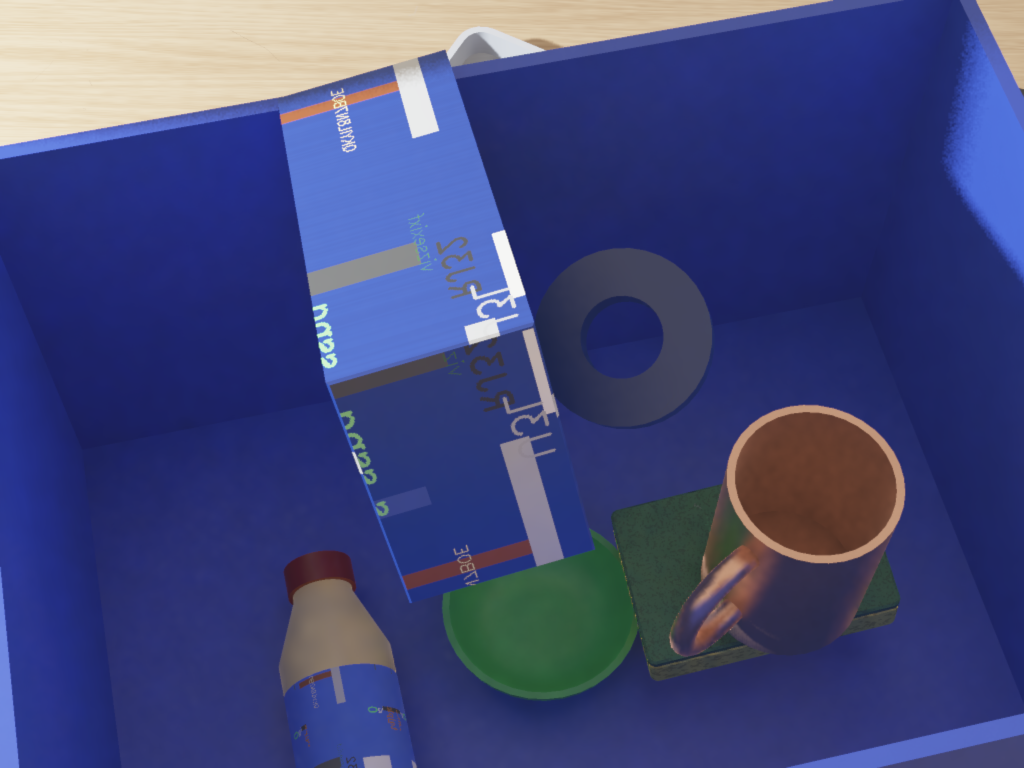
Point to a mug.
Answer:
[802,507]

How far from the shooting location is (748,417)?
33.61 inches

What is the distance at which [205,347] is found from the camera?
2.606 feet

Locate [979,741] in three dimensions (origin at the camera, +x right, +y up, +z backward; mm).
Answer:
(143, -109, -545)

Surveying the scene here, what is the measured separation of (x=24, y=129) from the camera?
946 mm

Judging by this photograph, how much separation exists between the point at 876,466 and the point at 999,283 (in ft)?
0.33

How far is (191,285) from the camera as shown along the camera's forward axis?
753 millimetres

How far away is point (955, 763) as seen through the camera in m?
0.56

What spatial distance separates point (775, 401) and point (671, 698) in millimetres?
161

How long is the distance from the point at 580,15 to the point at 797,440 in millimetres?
380

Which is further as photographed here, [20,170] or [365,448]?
[20,170]

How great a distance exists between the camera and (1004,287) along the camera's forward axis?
71.3cm

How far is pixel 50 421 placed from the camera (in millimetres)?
755

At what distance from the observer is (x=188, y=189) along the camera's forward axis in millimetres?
699

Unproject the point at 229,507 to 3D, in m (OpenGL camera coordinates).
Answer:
(-0.131, -0.057, -0.828)

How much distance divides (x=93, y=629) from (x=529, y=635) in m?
0.19

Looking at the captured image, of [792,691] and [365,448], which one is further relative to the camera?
[792,691]
